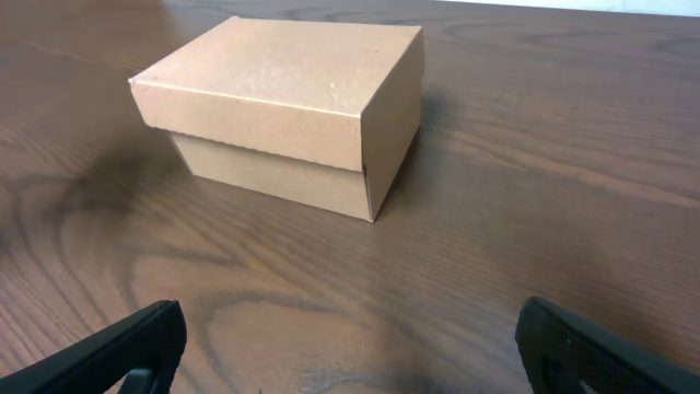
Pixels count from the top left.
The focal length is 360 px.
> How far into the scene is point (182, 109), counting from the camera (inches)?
Around 10.6 in.
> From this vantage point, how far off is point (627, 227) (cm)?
Around 25.0 cm.
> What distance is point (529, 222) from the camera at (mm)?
The camera is 264 mm from point (529, 222).
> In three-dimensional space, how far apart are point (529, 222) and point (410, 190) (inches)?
Somewhere around 3.7 in.
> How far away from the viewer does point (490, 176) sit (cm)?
It's roughly 30.0 cm from the lens.
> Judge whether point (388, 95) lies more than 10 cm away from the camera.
yes
